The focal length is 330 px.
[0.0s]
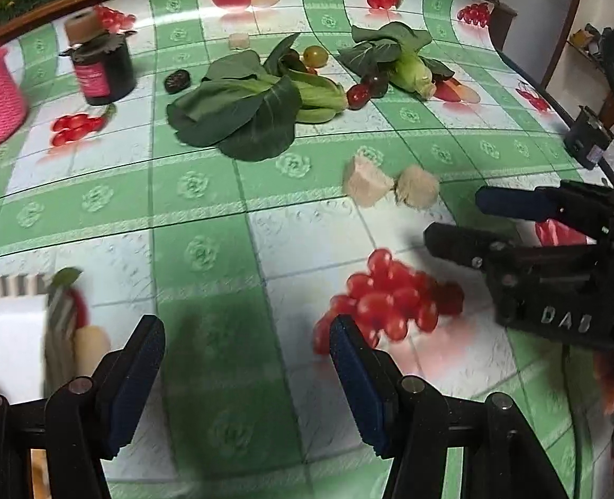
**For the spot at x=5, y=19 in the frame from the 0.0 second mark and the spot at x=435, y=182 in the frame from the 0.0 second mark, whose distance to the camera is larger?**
The spot at x=5, y=19 in the frame from the 0.0 second mark.

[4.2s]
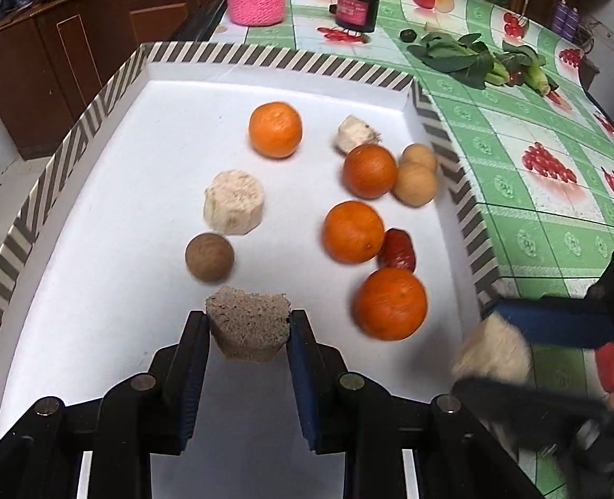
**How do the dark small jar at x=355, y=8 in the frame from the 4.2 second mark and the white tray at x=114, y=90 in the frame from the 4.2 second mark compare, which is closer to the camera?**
The white tray.

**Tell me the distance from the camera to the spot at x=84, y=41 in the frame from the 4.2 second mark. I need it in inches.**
Approximately 33.8 inches.

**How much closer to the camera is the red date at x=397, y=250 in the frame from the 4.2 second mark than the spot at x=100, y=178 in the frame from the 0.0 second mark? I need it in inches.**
1.4 inches.

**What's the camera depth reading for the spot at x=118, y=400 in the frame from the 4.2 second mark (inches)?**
Approximately 2.5 inches.

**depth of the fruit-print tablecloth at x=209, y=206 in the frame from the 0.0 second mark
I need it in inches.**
Approximately 7.5 inches.

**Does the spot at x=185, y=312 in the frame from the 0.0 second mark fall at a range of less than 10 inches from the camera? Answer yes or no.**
Yes.

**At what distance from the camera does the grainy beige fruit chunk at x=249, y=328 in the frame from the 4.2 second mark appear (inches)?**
Approximately 4.3 inches.

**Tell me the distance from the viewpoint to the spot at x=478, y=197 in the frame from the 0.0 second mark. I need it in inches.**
Approximately 7.8 inches.

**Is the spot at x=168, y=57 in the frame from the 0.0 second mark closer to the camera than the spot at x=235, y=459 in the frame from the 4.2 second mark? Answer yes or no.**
No.

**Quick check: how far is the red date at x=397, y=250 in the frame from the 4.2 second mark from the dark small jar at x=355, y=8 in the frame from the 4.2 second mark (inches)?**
Approximately 14.2 inches.

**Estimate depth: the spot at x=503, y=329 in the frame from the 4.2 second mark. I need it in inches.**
Approximately 3.8 inches.

